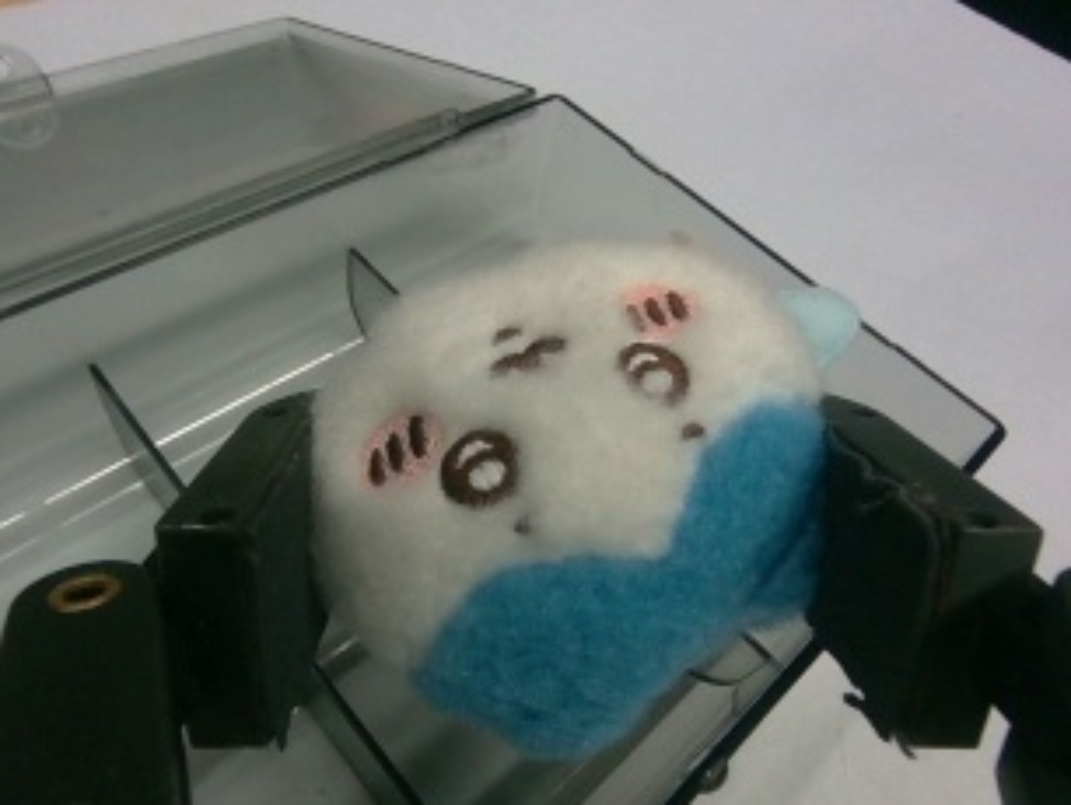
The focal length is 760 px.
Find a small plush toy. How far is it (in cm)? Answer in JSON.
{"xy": [572, 446], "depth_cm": 6.7}
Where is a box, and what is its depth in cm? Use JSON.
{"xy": [348, 152], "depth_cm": 15.9}
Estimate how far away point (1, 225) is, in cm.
19.1
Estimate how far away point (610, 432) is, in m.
0.067
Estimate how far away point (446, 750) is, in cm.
13.4
